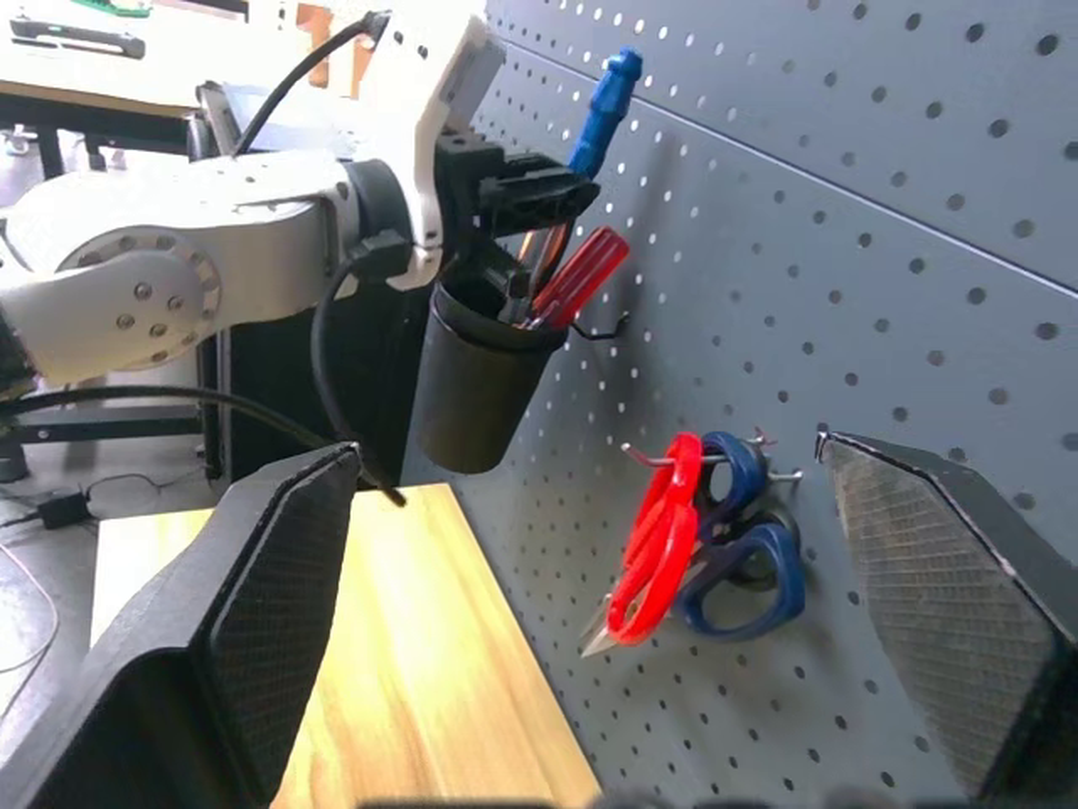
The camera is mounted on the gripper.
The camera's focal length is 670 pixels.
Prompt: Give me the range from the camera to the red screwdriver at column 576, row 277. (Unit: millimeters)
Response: The red screwdriver at column 576, row 277 sits about 368 millimeters away.

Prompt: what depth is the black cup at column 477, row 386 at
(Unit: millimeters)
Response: 377 millimeters or so.

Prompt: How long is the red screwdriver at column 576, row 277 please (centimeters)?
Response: Around 6.4 centimeters long.

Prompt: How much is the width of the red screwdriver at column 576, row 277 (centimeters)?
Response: 2.3 centimeters wide.

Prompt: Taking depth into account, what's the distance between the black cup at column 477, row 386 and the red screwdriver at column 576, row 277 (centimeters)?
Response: About 8.3 centimeters.

